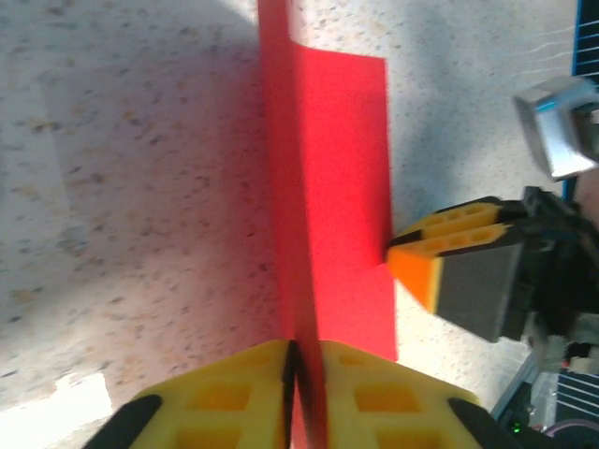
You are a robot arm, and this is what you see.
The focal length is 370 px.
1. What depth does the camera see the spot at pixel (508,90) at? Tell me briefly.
It's about 34.5 cm away.
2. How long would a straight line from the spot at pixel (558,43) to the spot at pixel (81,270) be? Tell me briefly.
Roughly 57.7 cm in a straight line.
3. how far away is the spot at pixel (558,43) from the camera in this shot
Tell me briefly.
Estimated at 45.5 cm.
